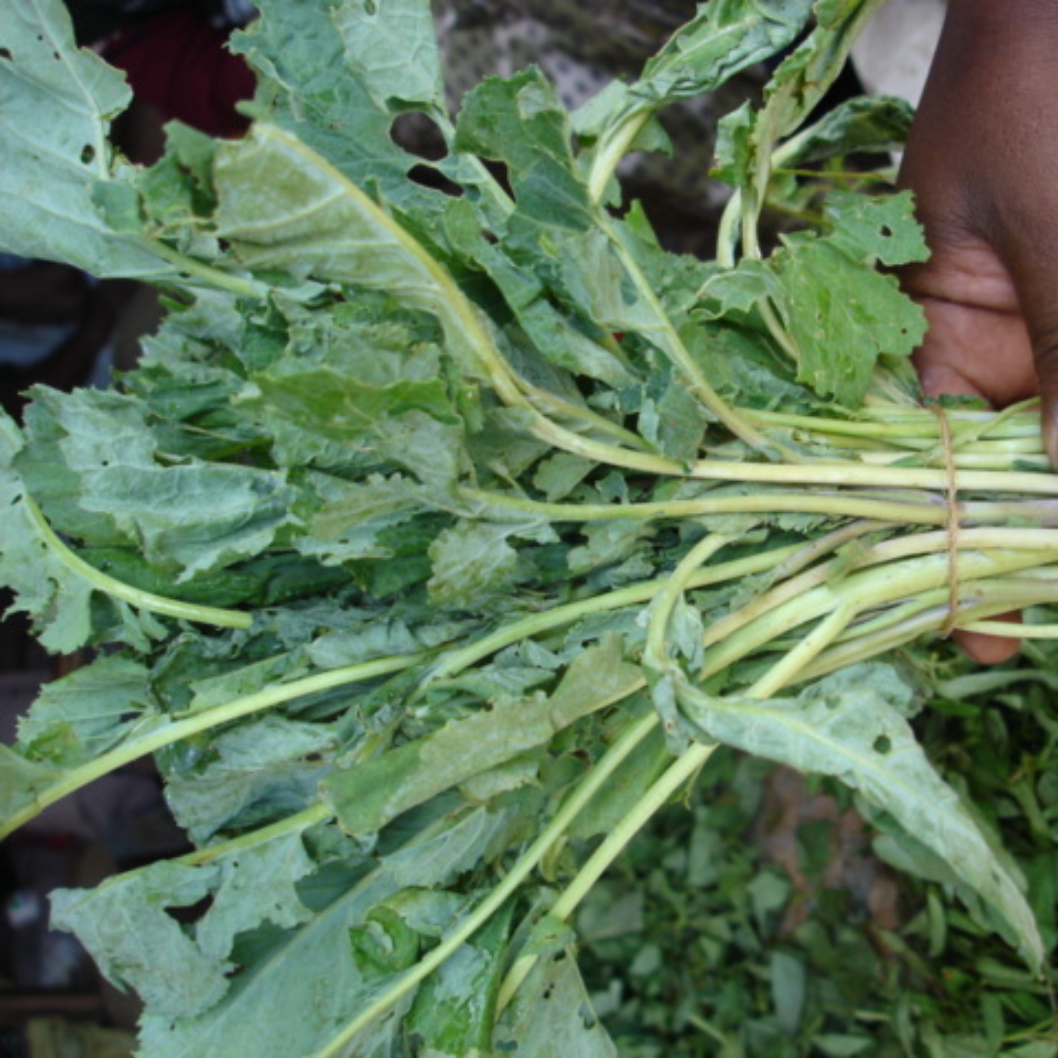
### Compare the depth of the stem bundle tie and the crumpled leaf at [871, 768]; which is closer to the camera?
the crumpled leaf

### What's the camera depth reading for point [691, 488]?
about 30.7 cm

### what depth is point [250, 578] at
about 31.2 cm

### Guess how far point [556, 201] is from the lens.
about 27.8 cm

